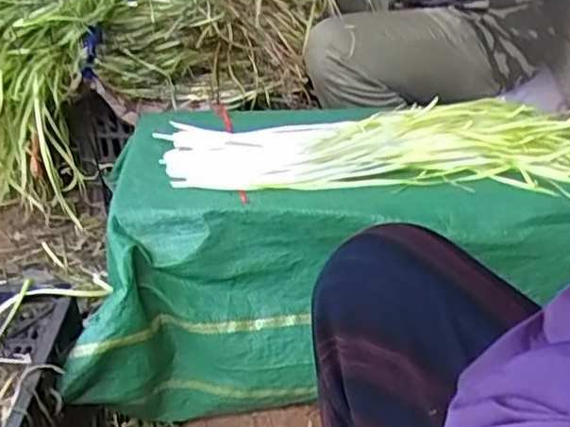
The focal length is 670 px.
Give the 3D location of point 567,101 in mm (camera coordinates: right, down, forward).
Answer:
(563, -224, 1306)

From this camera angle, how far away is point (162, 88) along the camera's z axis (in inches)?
46.72

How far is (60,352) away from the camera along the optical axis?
78.3 centimetres

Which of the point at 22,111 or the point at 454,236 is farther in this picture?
the point at 22,111

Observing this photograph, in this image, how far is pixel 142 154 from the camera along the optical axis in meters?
0.92

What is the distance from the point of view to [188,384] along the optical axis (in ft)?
2.86

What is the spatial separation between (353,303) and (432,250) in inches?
2.75

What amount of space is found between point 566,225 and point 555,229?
0.64 inches

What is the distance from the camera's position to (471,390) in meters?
0.37

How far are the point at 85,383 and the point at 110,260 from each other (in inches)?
5.78

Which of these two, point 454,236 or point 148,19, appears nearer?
point 454,236

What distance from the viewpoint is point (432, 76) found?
1.18 m

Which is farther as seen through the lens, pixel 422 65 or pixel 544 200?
pixel 422 65

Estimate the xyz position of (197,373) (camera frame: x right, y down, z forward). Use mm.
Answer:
(-112, 206, 860)

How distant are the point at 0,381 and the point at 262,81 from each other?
0.69m

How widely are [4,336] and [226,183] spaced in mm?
316

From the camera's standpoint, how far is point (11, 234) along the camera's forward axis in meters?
1.29

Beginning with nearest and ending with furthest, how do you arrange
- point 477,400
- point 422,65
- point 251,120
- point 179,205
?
point 477,400, point 179,205, point 251,120, point 422,65

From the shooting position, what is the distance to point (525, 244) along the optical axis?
2.715ft

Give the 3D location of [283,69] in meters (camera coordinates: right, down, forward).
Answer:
(-0.002, -0.260, 1.197)

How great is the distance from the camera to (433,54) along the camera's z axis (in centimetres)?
115.0

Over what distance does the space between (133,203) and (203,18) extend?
0.45 metres

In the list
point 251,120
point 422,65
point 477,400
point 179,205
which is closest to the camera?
point 477,400
